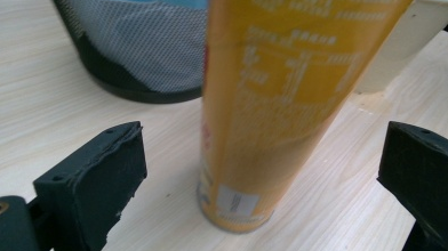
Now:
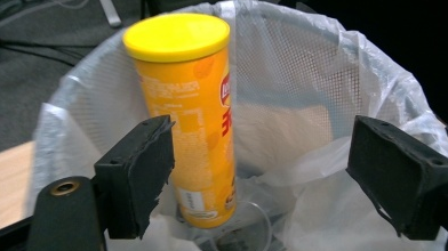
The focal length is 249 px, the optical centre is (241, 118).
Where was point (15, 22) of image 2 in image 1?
out of view
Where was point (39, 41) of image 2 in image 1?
out of view
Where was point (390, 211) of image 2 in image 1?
on the gripper
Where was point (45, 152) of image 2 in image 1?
out of view
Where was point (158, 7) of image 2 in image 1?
out of view
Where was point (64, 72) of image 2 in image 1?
out of view
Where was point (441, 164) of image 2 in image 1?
on the gripper
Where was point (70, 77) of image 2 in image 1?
out of view
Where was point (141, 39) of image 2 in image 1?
out of view
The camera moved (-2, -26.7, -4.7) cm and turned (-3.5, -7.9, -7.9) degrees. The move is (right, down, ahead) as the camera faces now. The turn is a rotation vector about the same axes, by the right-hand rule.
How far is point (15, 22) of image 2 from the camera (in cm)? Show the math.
Match in image 1: out of view, so can't triangulate
Estimated depth ≈ 149.2 cm
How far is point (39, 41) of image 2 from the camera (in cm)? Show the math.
Match in image 1: out of view, so can't triangulate
Estimated depth ≈ 142.5 cm
